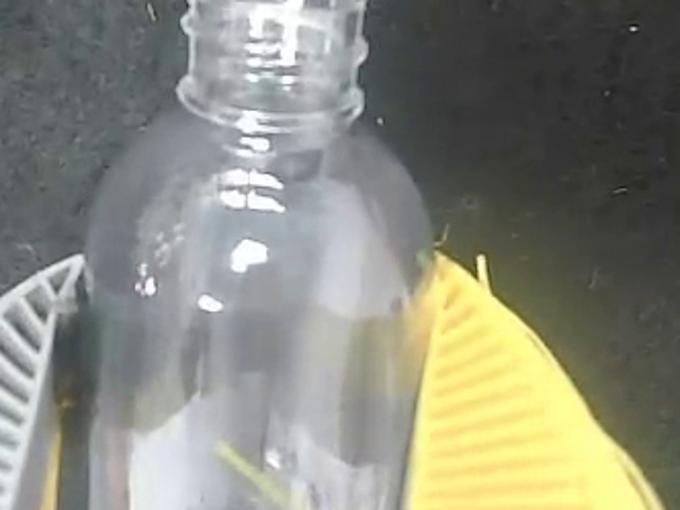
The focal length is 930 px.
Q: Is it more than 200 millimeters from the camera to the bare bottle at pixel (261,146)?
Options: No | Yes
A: No
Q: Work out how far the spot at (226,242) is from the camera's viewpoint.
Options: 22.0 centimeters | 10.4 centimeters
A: 10.4 centimeters
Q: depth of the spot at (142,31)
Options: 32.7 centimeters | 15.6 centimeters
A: 15.6 centimeters
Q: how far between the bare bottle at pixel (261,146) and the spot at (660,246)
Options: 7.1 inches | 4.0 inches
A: 4.0 inches
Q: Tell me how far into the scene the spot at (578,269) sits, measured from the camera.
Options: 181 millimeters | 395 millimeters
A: 181 millimeters
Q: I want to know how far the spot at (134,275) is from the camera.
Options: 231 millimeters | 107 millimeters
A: 107 millimeters
